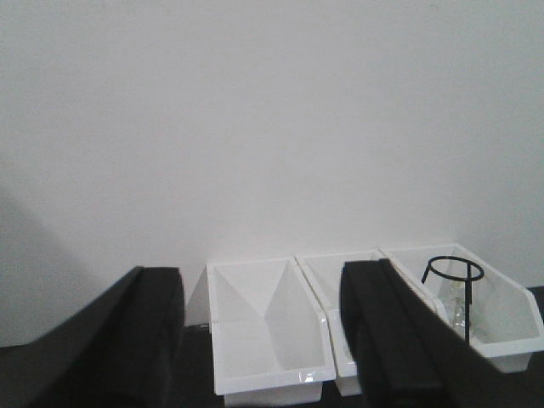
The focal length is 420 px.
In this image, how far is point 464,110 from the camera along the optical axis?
0.728 metres

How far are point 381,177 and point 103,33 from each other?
49.9cm

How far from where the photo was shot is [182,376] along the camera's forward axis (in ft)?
2.018

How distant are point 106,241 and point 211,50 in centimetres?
34.6

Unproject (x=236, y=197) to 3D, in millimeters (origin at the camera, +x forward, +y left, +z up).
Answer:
(697, 44, -19)

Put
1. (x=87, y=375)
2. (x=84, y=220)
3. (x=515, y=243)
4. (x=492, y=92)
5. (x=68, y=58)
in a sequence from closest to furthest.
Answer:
1. (x=87, y=375)
2. (x=68, y=58)
3. (x=84, y=220)
4. (x=492, y=92)
5. (x=515, y=243)

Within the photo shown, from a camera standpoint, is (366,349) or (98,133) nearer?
(366,349)

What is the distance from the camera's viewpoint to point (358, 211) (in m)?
0.744

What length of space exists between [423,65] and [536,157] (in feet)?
0.968

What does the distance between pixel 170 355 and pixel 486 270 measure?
72.1cm

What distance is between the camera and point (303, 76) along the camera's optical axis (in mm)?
664

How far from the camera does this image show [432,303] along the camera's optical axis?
0.590m

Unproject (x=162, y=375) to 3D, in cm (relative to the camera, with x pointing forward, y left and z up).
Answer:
(9.0, 2.2, -4.1)

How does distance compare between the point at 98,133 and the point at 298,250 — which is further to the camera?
the point at 298,250

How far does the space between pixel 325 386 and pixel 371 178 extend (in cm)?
34.3

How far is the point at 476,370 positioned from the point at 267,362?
0.613 metres

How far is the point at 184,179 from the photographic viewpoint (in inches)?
26.54

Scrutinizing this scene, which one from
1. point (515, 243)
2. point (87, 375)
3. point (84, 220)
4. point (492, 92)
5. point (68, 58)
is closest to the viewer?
point (87, 375)

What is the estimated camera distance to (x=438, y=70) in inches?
27.54

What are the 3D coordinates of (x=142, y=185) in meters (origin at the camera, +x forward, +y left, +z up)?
(0.665, 0.192, 0.001)

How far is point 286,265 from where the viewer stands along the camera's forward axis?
73.0cm

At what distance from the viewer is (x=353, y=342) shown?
0.102 m
